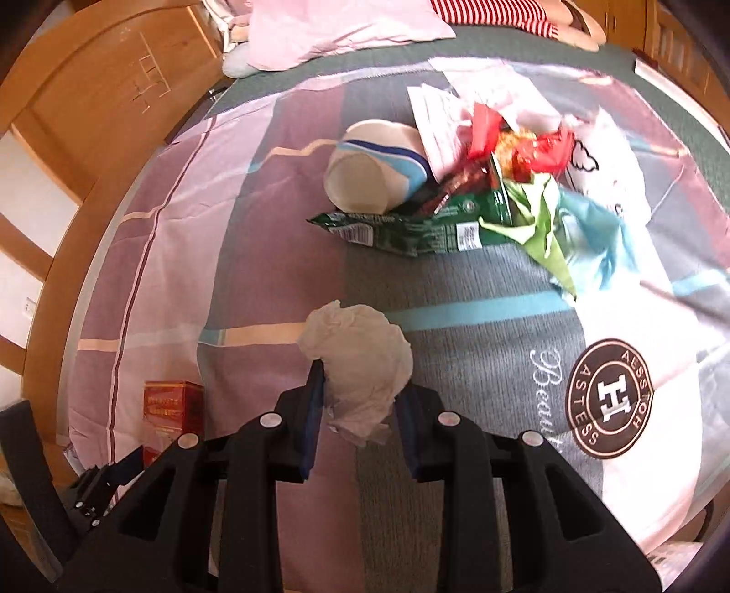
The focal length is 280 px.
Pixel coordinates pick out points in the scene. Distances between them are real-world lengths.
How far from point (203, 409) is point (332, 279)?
0.458ft

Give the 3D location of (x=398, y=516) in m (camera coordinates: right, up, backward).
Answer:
(0.021, -0.125, -0.122)

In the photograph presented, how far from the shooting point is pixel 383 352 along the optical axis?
4.15 inches

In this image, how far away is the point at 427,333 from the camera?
0.546ft

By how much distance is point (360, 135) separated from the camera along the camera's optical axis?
0.629 feet

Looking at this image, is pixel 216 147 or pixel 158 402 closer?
pixel 158 402

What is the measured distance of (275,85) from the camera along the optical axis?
432 millimetres

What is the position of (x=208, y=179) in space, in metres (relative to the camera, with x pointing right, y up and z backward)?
(-0.201, 0.154, -0.308)

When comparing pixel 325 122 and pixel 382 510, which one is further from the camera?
pixel 325 122

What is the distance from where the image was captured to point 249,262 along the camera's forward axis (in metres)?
0.223

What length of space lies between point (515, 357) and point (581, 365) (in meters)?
0.048

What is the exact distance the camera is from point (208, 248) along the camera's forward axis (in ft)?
0.805

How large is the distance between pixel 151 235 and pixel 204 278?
6.49 inches

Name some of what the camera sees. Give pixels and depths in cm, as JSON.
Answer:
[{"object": "crumpled tissue", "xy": [361, 361], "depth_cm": 10.5}]

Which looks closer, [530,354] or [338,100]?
[530,354]

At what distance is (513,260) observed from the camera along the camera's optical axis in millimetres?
172

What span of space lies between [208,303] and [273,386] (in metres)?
0.101

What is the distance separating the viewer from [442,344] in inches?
6.35
